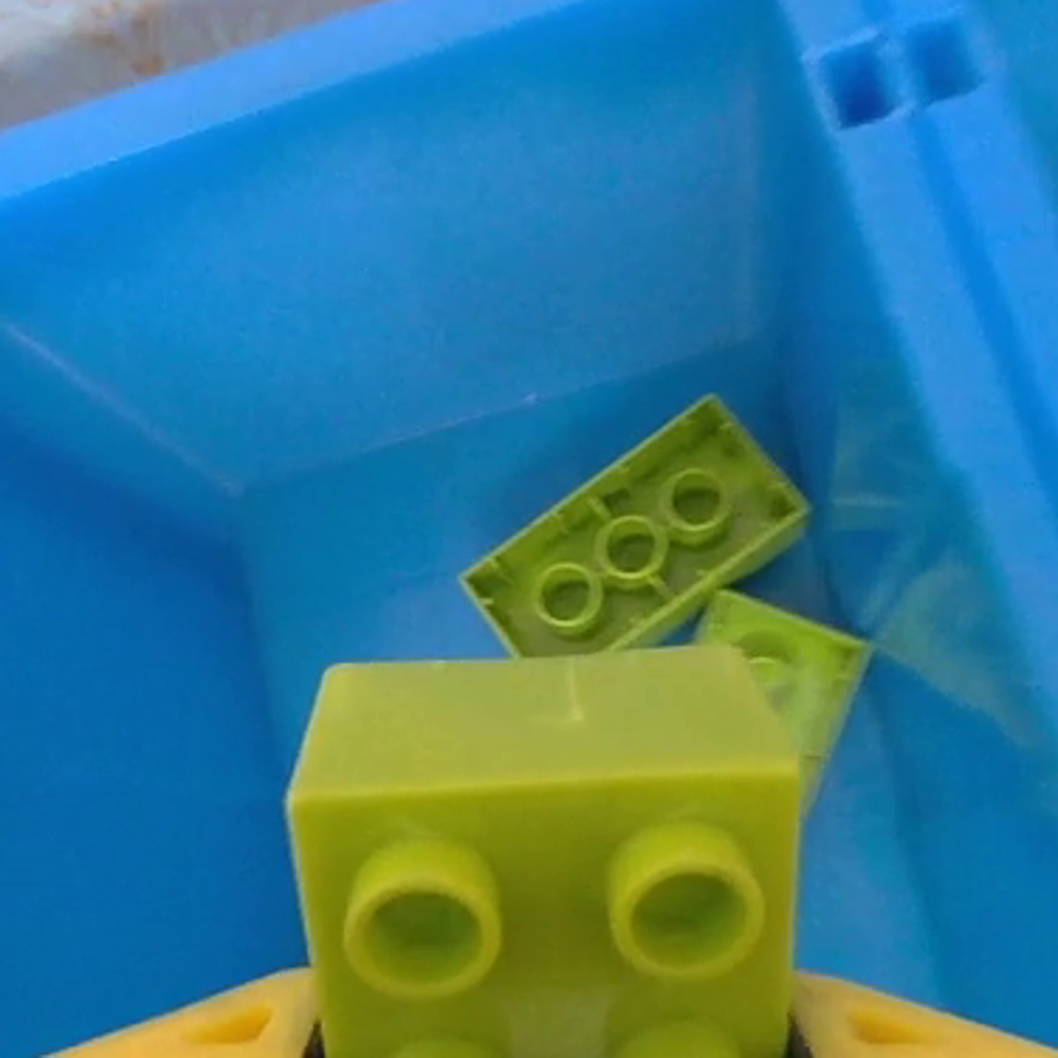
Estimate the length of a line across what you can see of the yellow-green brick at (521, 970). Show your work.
True size ≈ 3.2 cm
Opposite edges: (314, 970), (791, 970)
Size in pixels = 791 - 314 = 477 px
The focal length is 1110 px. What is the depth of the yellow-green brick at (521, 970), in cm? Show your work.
Distance from the camera = focal length · true size / size in pixels = 1110 · 3.2 / 477 = 7.4 cm
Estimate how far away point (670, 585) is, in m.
0.221
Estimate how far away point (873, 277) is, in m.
0.135
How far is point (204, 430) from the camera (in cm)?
22.1
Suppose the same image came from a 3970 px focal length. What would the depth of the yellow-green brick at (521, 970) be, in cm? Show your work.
Distance from the camera = focal length · true size / size in pixels = 3970 · 3.2 / 477 = 26.6 cm
